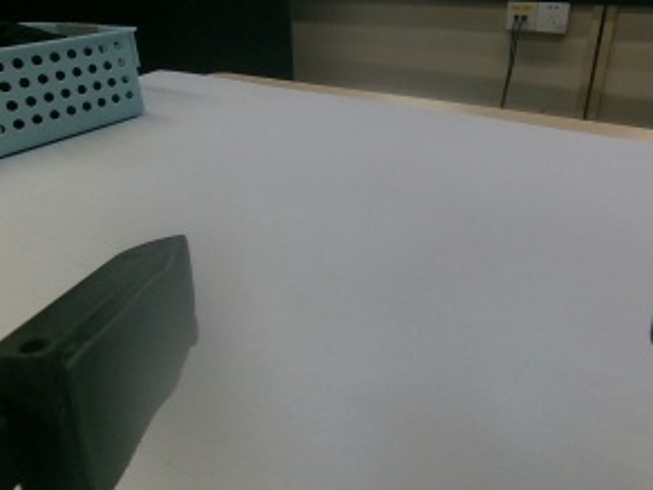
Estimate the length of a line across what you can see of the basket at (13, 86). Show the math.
Physical size ~ 7.9 cm
Opposite edges: (2, 48), (32, 146)
Apparent size = sqrt((32 - 2)**2 + (146 - 48)**2) = 102 px
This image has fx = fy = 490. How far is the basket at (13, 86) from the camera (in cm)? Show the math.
Depth = focal length * physical size / apparent size = 490 * 7.9 / 102 = 38.0 cm
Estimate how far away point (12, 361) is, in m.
0.056
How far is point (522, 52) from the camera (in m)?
1.410
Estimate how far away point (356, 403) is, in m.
0.181
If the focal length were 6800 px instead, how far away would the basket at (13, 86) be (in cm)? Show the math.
Depth = focal length * physical size / apparent size = 6800 * 7.9 / 102 = 526.7 cm
